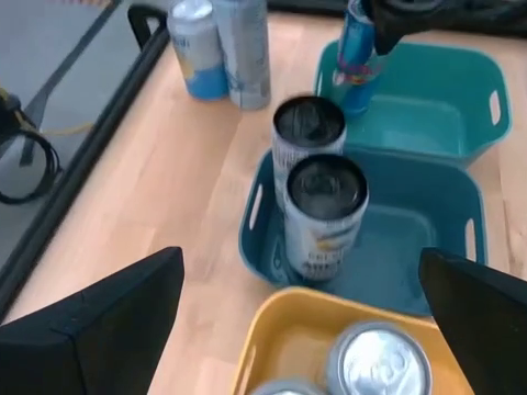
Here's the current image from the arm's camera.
**Up or down in the image: which way must the blue-marked can at (191,25) move to reach the silver soda can at (377,362)?**
down

**The blue-marked can at (191,25) is fixed in place; which horizontal direction should the silver soda can at (377,362) be shifted to reach it?**
left

**Is the blue-marked can at (191,25) farther from or closer to the camera than the silver soda can at (377,362)? State which.**
farther

**If the robot picked up the blue soda can at (359,61) and carried it over to the silver soda can at (377,362), would it move up or down in the image?**
down

